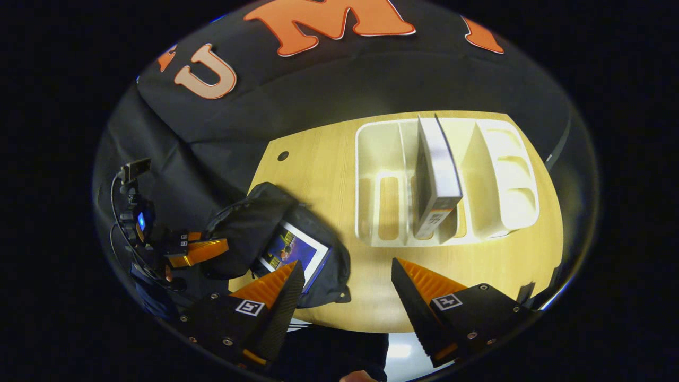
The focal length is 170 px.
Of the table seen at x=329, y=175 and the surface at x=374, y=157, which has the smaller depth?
the surface at x=374, y=157
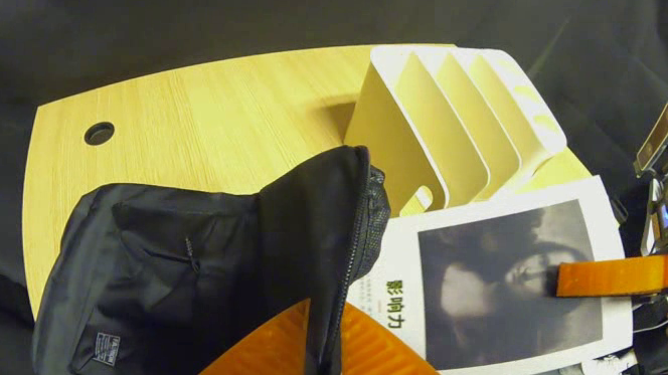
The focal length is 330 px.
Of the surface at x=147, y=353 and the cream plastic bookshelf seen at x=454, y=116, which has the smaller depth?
the surface at x=147, y=353
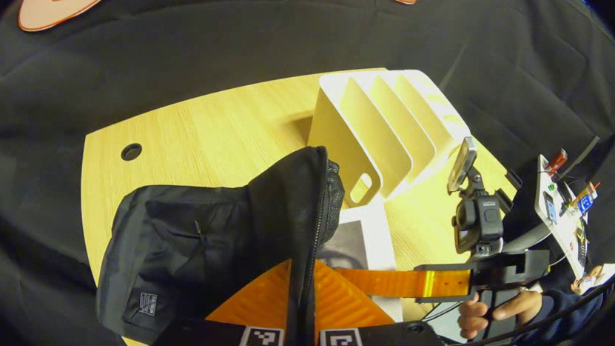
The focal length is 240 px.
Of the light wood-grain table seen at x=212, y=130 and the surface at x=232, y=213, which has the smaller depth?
the surface at x=232, y=213
